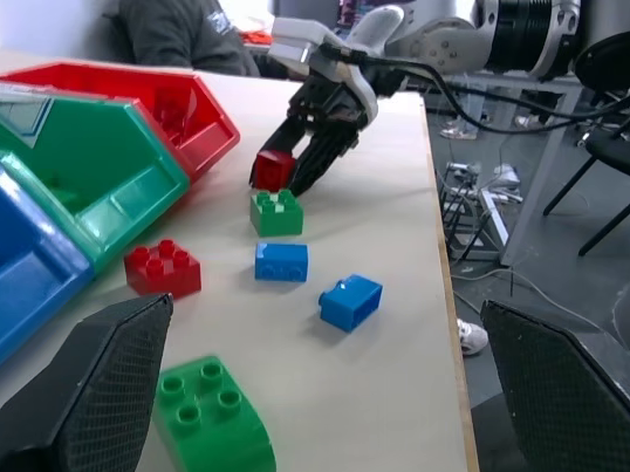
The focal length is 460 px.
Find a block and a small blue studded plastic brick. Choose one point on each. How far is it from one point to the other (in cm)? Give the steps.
Block: at (210, 428), depth ≈ 16.0 cm
Small blue studded plastic brick: at (280, 262), depth ≈ 26.8 cm
Offset across the image ≈ 6.6 cm
Depth offset = 26.8 − 16.0 = 10.8 cm
Total distance = √(offset across the image² + depth offset²) = √(6.6² + 10.8²) = 12.7 cm
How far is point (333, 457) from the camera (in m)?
0.172
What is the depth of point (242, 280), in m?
0.273
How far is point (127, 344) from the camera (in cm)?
7.5
